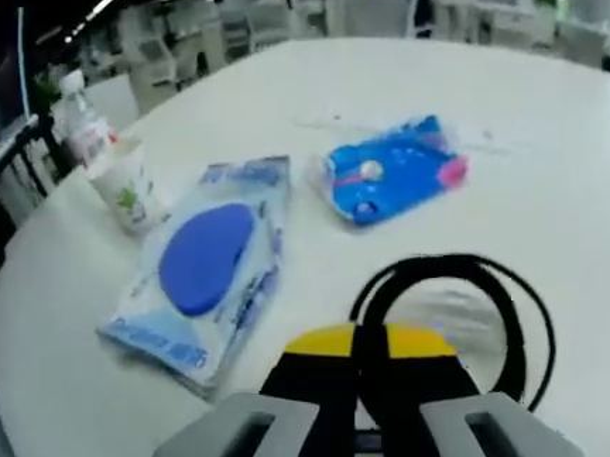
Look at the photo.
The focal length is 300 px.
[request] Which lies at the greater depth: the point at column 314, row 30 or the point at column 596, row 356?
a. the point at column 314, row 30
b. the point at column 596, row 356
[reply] a. the point at column 314, row 30
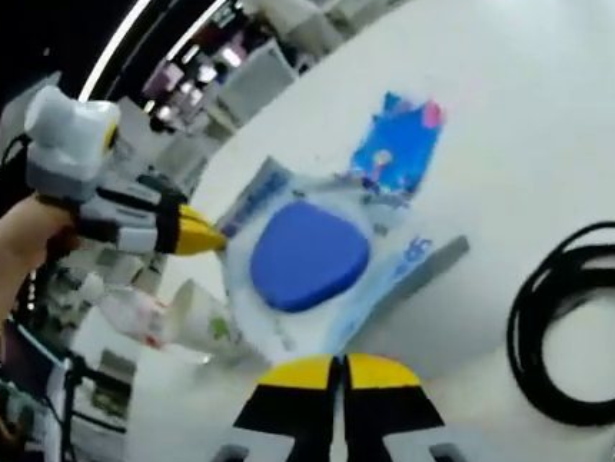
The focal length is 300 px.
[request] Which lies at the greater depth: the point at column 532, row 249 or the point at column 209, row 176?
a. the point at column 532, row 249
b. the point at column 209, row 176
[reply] b. the point at column 209, row 176
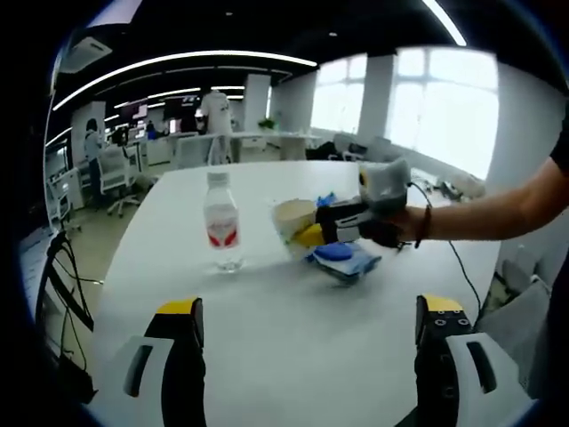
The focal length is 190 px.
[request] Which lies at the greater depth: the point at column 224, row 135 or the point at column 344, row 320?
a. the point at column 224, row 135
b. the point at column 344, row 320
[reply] a. the point at column 224, row 135
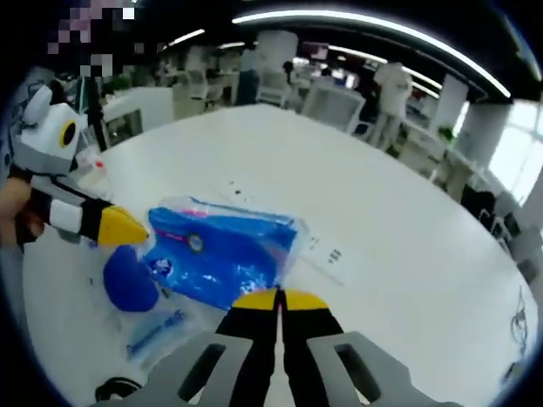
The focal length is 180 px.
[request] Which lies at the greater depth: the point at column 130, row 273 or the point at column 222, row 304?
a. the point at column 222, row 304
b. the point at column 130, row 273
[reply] b. the point at column 130, row 273
